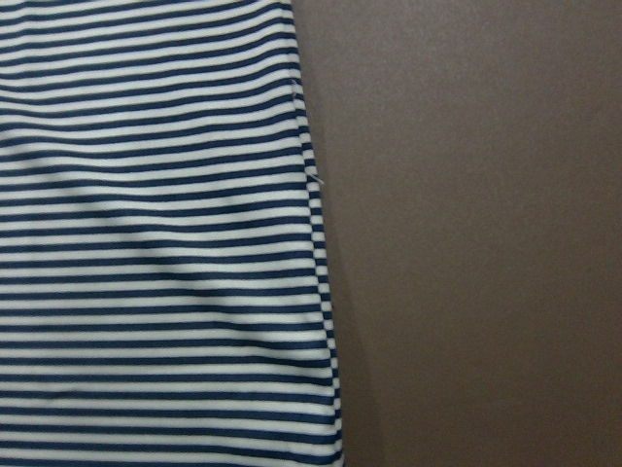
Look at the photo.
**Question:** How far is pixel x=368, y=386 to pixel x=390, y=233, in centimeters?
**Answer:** Straight line: 5.5 centimeters.

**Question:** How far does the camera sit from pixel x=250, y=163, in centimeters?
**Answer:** Around 17.5 centimeters.

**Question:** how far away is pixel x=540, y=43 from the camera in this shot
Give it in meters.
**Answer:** It's roughly 0.168 meters from the lens.

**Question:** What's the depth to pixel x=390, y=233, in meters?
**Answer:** About 0.166 meters from the camera.

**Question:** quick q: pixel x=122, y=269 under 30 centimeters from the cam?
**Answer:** yes

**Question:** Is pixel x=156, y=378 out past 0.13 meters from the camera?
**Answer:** yes

